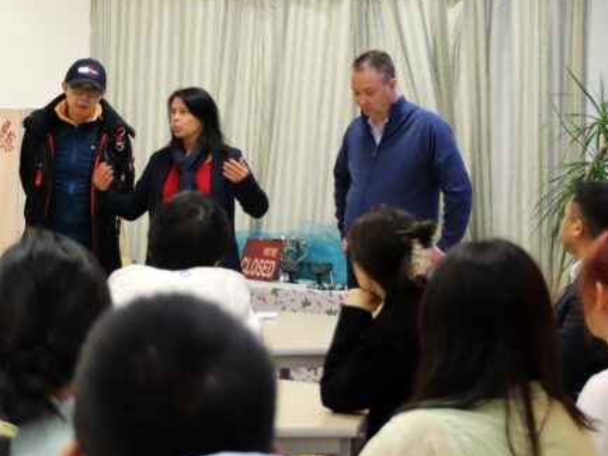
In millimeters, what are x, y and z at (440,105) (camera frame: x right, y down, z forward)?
(772, -693, 6379)

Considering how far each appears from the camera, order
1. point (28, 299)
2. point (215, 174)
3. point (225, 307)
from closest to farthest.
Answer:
point (225, 307), point (28, 299), point (215, 174)

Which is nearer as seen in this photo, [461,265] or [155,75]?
[461,265]

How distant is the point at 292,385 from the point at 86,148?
1685 millimetres

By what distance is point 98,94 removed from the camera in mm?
4566

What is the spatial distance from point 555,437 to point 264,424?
3.44 feet

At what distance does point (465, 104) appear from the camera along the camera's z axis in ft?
20.9

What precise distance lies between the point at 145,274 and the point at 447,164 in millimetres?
2142

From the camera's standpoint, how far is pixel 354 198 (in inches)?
192

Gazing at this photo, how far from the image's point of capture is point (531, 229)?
249 inches

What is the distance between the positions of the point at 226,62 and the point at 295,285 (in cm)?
167

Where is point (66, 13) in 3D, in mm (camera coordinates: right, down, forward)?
(-1457, -1320, 6826)

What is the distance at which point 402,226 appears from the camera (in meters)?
2.84

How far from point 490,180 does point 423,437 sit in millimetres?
4670

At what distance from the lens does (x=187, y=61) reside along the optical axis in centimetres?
685

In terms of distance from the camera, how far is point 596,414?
2.30 meters

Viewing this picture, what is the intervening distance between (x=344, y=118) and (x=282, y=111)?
0.38m

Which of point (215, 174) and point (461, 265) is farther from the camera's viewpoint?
point (215, 174)

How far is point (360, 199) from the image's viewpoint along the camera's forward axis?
484 centimetres

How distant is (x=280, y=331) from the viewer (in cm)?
421

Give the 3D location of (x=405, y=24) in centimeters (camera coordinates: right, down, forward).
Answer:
(58, -116, 643)

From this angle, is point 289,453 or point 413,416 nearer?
point 413,416

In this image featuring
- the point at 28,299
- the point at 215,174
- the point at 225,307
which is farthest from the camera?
the point at 215,174
